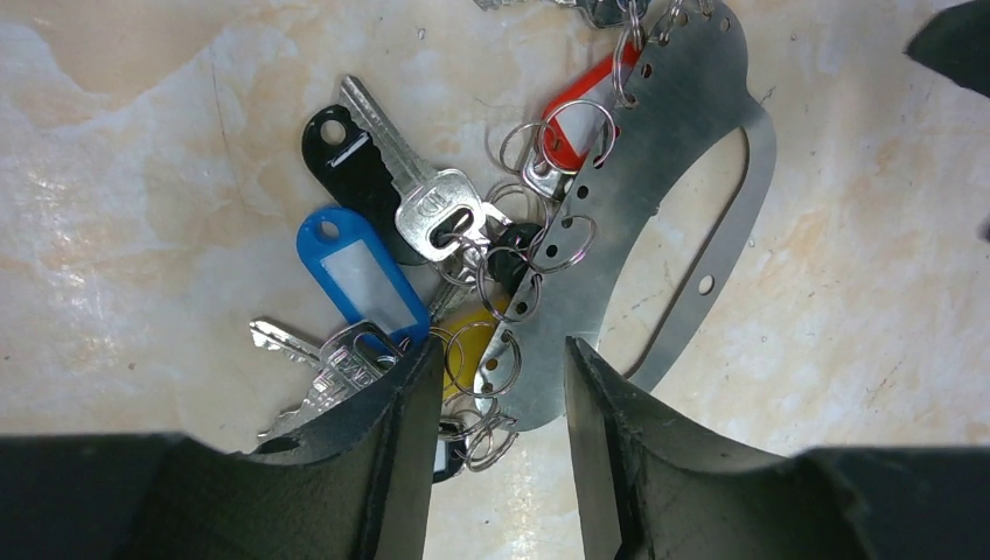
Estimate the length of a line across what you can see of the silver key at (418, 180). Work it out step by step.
Real size ≈ 5.3 cm
Edges: (353, 77), (460, 247)
Apparent size = √((460 − 353)² + (247 − 77)²) = 201 px
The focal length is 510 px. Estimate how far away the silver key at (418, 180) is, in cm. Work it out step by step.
Depth = focal length × real size ÷ apparent size = 510 × 5.3 ÷ 201 = 13.4 cm
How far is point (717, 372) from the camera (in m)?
0.208
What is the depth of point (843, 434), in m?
0.254
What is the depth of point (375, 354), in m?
0.147
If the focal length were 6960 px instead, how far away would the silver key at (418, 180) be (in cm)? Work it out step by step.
Depth = focal length × real size ÷ apparent size = 6960 × 5.3 ÷ 201 = 183.5 cm
